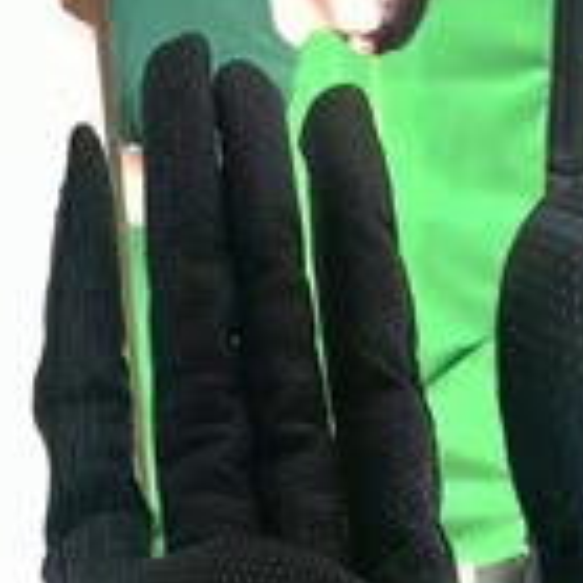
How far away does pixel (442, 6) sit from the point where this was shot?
About 4.5 ft

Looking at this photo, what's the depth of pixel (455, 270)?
About 4.6 ft

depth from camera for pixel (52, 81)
About 1.1 ft

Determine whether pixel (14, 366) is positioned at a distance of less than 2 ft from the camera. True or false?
True

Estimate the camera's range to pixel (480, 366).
About 4.6 ft

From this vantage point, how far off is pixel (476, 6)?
About 4.5 ft

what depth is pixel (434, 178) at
About 4.5 ft

